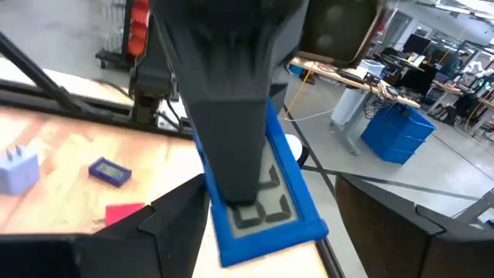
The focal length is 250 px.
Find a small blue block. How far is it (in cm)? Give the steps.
Pixel: (19, 167)
Edge pixels: (19, 146), (19, 194)
Apparent size = 194 - 146 = 48 px
Physical size ~ 7.2 cm
Depth = focal length * physical size / apparent size = 250 * 7.2 / 48 = 37.5 cm
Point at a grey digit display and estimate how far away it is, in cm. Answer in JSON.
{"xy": [272, 211], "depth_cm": 8.6}
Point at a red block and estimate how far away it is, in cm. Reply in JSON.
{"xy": [119, 211], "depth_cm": 37.3}
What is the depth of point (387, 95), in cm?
248.4
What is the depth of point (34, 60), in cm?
204.6
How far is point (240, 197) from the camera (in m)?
0.087
